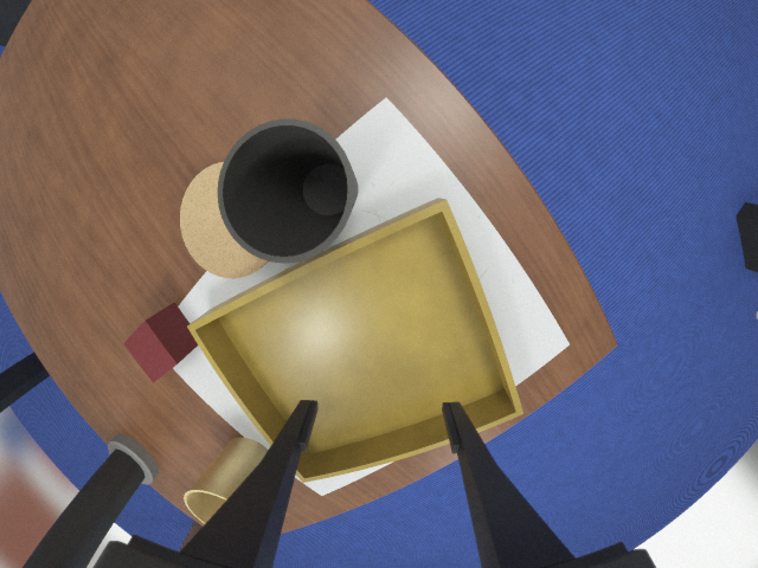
How far left or right of the fingertips is the cube in cm? Answer: 18.9cm left.
Is 13cm more than the distance from the fingertips to the cup at (x=223, y=477)? Yes or no? Answer: No.
hmm, the tray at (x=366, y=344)... left of my hand or right? Answer: Left.
left or right for the cup at (x=286, y=191) Answer: Left.
